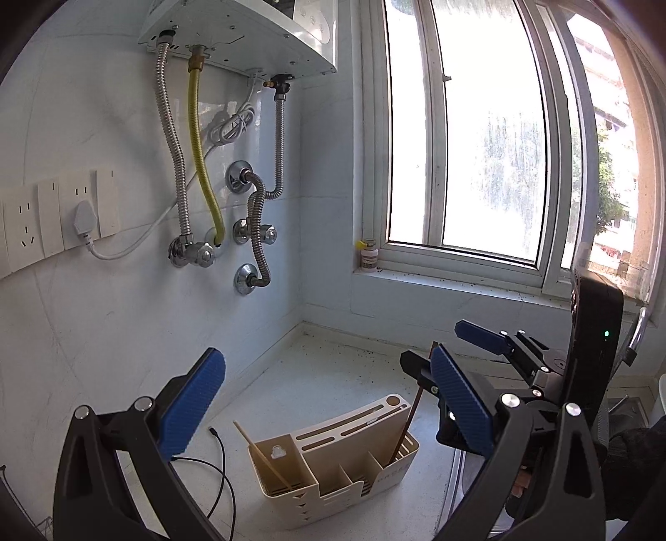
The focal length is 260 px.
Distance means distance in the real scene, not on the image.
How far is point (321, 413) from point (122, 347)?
39.8cm

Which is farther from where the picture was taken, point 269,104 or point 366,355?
point 366,355

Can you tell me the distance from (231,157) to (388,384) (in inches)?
23.23

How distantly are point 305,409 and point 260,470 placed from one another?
25.3 cm

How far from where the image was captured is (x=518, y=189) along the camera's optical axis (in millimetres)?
509

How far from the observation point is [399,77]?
51.2cm

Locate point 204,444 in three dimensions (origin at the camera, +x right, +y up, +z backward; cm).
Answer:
(-24.1, -31.9, -37.4)

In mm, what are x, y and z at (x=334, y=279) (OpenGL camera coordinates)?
(13, -2, -680)

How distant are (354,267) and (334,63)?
0.480m

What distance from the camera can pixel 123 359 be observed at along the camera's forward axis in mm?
274

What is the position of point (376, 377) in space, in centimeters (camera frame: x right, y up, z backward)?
(11.5, -24.0, -58.8)

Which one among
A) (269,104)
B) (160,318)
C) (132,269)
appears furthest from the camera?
(269,104)

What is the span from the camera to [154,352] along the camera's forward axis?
1.078ft

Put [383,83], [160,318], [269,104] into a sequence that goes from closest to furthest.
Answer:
[160,318] → [269,104] → [383,83]

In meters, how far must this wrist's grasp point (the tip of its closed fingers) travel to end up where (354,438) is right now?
0.210

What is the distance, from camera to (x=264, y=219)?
0.532 m

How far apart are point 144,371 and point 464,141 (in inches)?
33.61

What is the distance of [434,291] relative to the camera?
0.572 meters

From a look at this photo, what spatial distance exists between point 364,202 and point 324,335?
39.2cm

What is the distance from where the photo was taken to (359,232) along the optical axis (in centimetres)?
65.0

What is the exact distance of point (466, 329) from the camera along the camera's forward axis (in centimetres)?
21.0

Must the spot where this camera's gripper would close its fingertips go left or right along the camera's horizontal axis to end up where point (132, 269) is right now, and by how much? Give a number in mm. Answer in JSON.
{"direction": "left", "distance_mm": 276}

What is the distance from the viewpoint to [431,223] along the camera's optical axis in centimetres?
62.8

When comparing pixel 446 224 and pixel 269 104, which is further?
pixel 446 224

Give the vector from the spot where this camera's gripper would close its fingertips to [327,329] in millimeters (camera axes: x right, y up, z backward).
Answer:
(-6, -113, -608)

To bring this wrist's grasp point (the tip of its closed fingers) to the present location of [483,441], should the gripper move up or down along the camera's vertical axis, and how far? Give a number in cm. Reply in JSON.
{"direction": "down", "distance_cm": 1.7}
